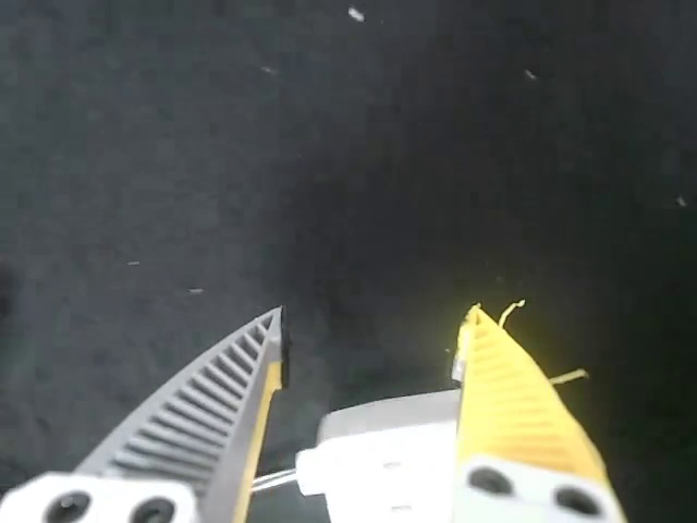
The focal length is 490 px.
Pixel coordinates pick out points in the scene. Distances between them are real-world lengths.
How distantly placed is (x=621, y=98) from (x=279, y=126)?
0.089 metres

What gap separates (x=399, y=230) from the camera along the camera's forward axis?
0.135 metres

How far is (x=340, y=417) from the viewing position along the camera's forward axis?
0.125 meters

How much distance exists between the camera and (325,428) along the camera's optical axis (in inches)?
4.85

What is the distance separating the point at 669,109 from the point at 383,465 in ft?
0.378

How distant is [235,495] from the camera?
86 millimetres

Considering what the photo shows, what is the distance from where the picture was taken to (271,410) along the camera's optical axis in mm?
143

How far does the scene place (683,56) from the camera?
0.415 ft

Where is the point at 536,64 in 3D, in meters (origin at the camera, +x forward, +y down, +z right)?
(0.129, -0.049, 0.052)

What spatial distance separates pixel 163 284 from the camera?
0.140m

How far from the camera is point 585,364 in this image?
0.137 m

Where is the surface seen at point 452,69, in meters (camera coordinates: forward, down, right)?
(0.130, -0.048, 0.030)

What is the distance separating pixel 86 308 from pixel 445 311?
0.102 m

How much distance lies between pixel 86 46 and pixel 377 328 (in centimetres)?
11.0
